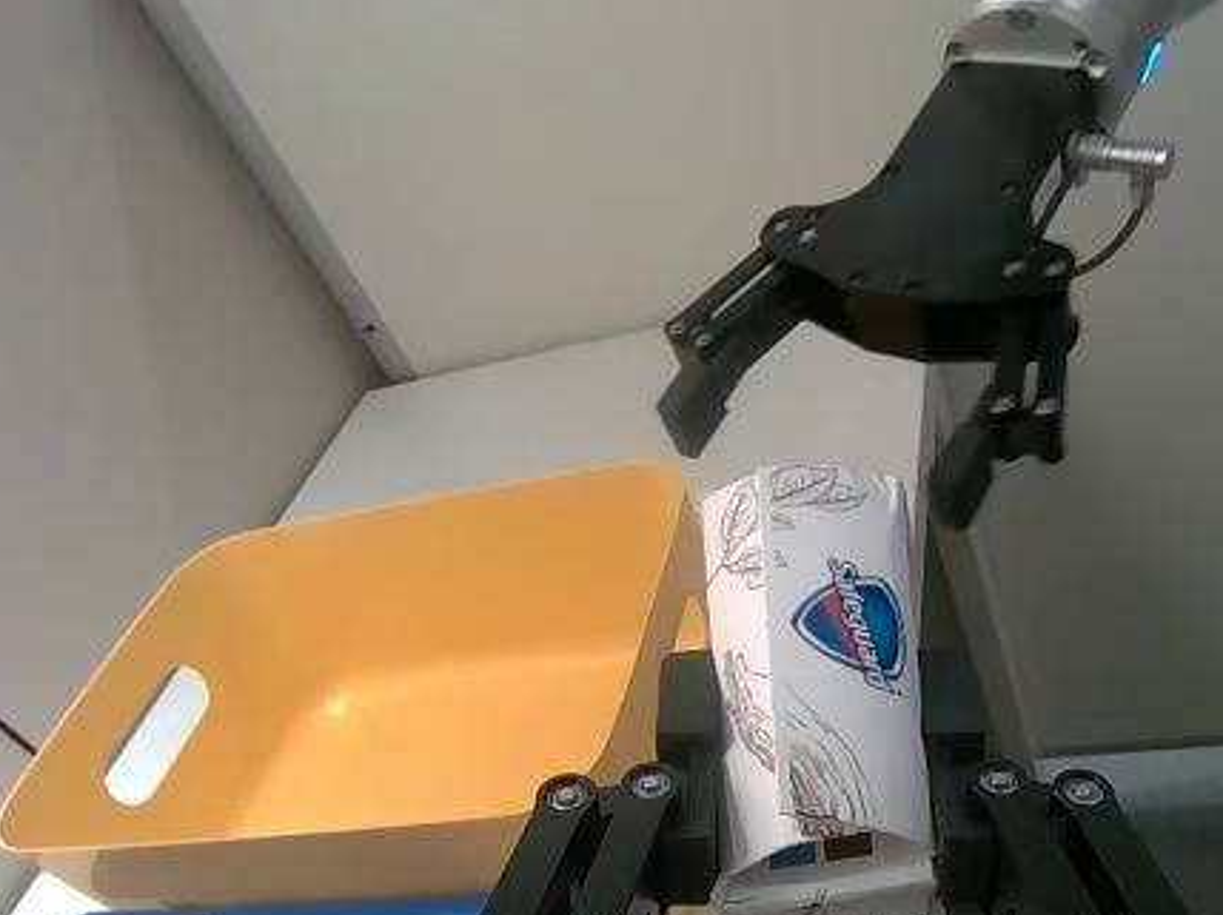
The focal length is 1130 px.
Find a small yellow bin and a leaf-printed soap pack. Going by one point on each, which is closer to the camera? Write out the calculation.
Small yellow bin: pixel (337, 711), depth ≈ 65.3 cm
Leaf-printed soap pack: pixel (808, 543), depth ≈ 16.7 cm
Depths: 16.7 < 65.3
Closer: leaf-printed soap pack
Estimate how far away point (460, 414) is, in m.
0.93
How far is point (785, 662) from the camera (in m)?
0.16
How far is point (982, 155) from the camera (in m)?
0.31
